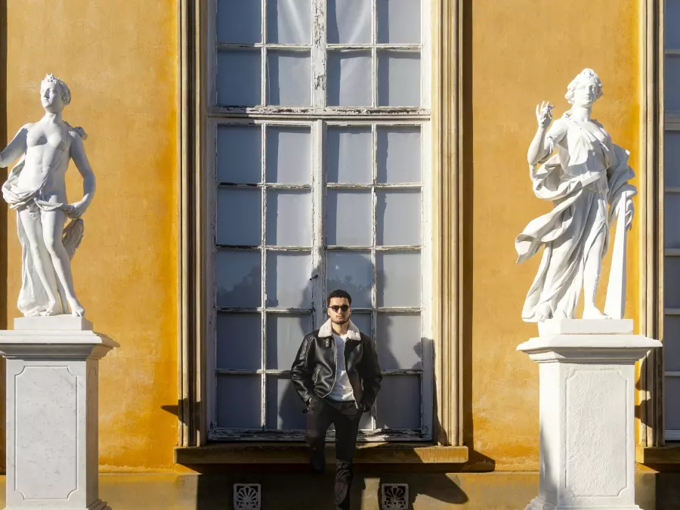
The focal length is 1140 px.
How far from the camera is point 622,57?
294 inches

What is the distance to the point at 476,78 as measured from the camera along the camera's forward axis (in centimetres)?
739

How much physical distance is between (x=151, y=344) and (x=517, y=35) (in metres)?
3.09

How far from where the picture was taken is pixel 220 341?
7418 mm

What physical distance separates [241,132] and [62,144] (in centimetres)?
144

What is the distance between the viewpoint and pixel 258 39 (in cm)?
756

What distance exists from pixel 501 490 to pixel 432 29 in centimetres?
302

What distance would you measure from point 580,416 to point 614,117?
82.3 inches

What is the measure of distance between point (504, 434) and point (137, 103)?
317 centimetres

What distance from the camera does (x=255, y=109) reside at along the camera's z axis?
7.51 m

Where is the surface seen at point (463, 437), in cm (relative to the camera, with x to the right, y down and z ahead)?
(79, 117, 730)

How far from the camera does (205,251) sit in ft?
23.9

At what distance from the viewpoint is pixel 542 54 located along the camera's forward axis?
7.41 meters

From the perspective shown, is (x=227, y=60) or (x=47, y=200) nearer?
(x=47, y=200)

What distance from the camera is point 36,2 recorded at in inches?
287

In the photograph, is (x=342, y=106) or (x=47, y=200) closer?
(x=47, y=200)

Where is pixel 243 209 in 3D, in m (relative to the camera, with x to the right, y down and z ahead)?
(-0.64, -0.30, 7.50)

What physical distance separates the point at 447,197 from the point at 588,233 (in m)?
1.05

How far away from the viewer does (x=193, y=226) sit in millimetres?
7207

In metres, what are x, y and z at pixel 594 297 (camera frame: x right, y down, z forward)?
(1.46, 0.24, 6.56)
